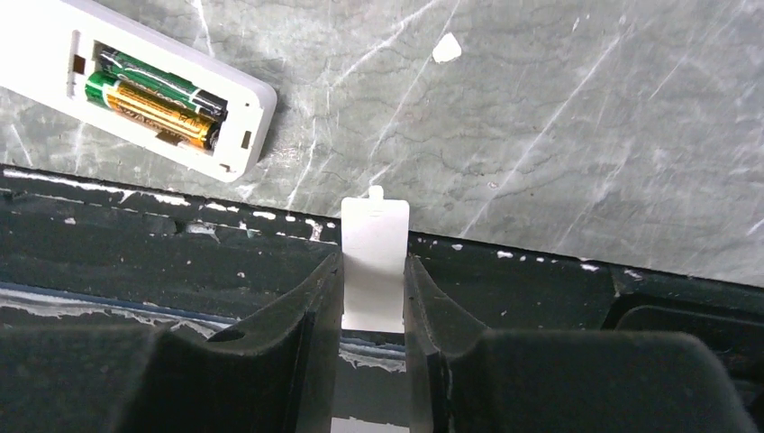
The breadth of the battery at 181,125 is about 1.1 cm.
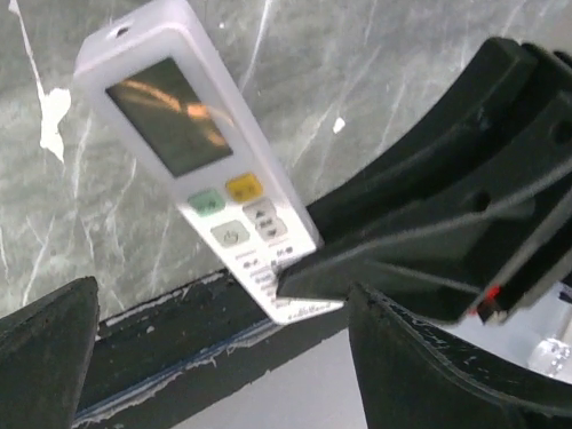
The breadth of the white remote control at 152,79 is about 3.5 cm.
